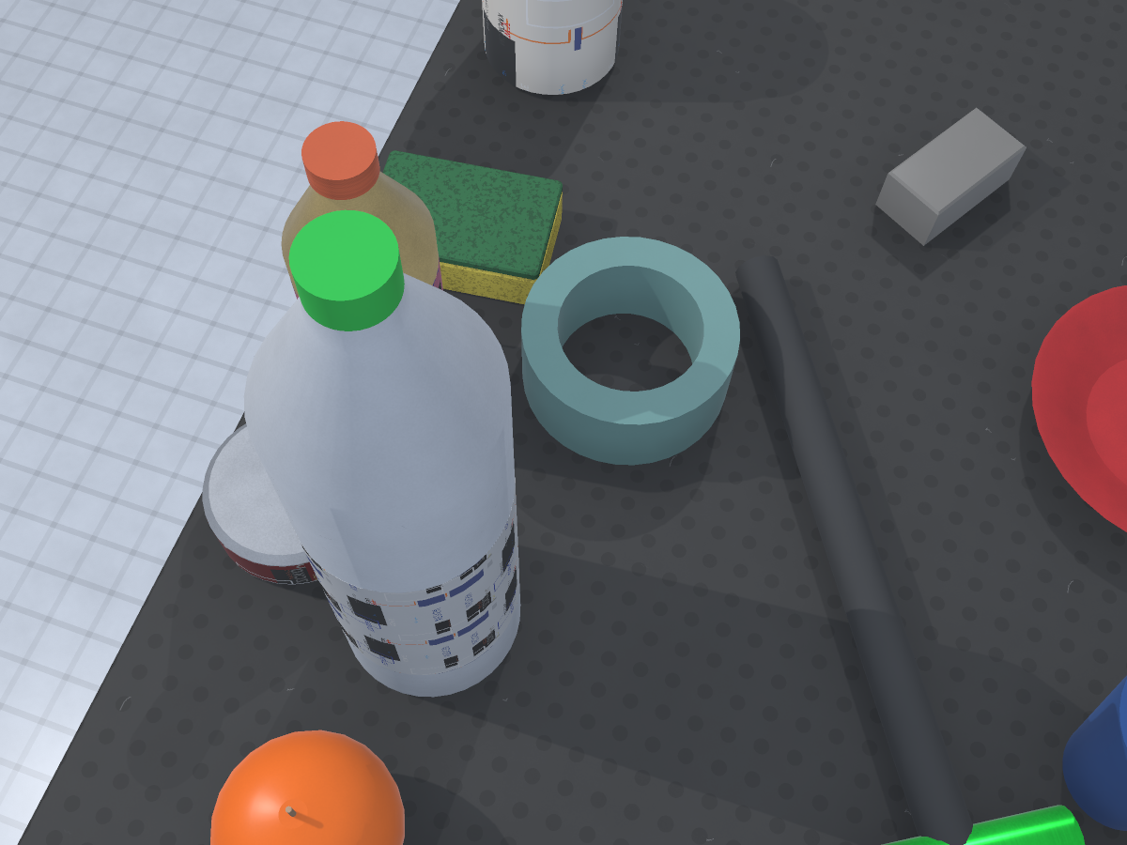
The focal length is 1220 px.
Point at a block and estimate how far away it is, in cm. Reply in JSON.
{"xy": [949, 176], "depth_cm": 70.1}
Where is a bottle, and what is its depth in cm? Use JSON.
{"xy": [393, 457], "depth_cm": 37.5}
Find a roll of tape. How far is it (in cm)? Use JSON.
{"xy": [639, 291], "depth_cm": 67.2}
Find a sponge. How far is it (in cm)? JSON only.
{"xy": [485, 222], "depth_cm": 67.9}
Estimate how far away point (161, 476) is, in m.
1.44
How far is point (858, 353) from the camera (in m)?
0.69
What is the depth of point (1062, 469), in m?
0.63
